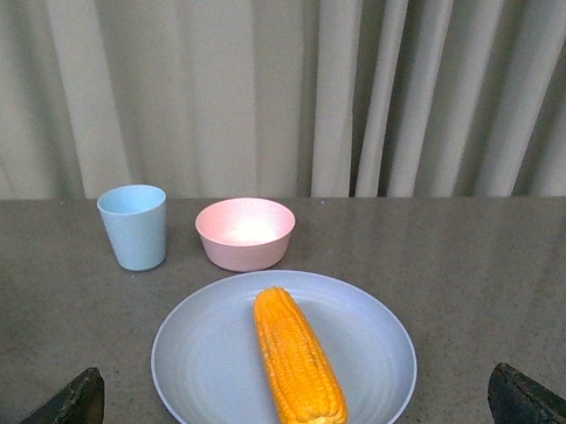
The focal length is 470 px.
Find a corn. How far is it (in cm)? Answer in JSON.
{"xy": [306, 391], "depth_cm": 33.2}
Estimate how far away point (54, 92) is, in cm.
64.0
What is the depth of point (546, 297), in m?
0.502
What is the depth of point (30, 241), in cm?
60.0
